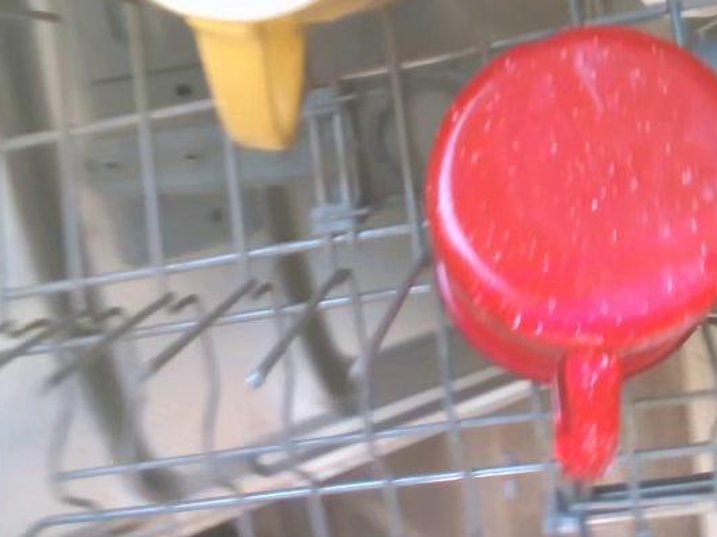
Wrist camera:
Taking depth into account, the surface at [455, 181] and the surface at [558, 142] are 1 inch apart.
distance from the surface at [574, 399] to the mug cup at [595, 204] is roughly 2 inches
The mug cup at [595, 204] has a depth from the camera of 8 inches.
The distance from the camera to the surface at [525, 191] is 8 inches.
